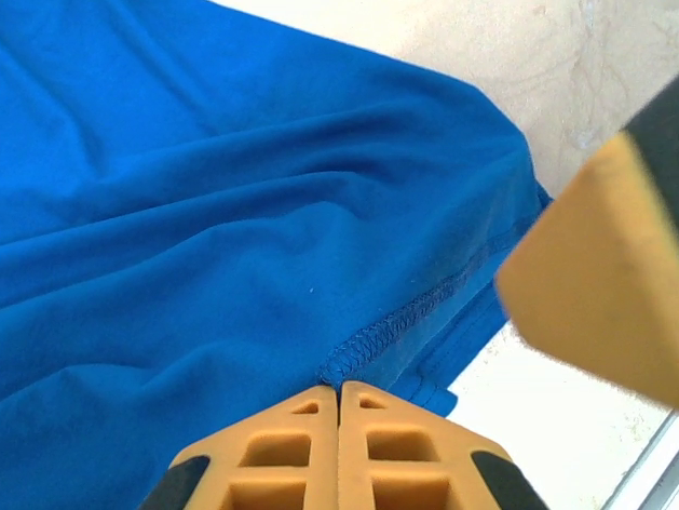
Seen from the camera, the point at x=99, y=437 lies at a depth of 20.1 centimetres.
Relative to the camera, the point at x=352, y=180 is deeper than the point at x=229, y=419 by 3.5 centimetres.
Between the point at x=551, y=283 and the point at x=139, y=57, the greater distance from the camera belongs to the point at x=139, y=57.
